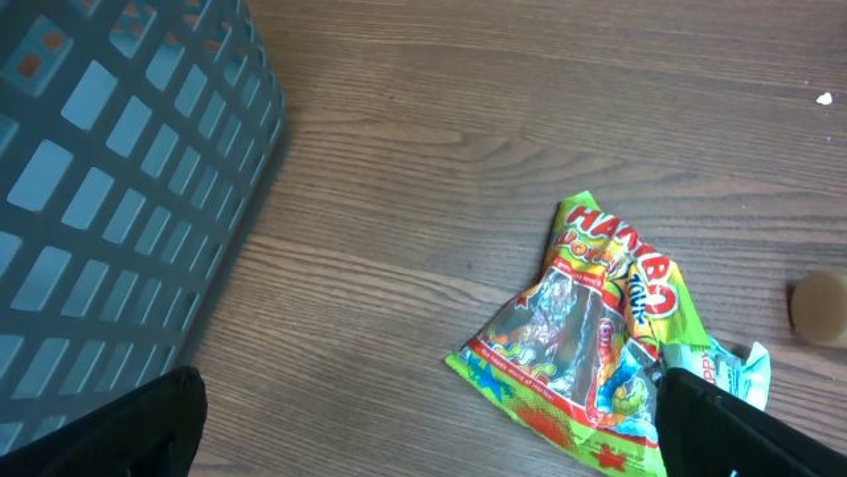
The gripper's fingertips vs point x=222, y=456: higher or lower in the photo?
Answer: Higher.
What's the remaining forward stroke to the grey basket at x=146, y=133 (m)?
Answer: Around 0.134 m.
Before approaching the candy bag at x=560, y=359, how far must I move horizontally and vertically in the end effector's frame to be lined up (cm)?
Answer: 8.4 cm to the right / 11.2 cm down.
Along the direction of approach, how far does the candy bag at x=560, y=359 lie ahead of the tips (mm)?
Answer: Around 136 mm.
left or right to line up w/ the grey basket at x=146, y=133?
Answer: Left.
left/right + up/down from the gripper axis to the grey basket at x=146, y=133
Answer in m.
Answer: 0.133 m to the left / 0.029 m up.
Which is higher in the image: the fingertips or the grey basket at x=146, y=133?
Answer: The grey basket at x=146, y=133.
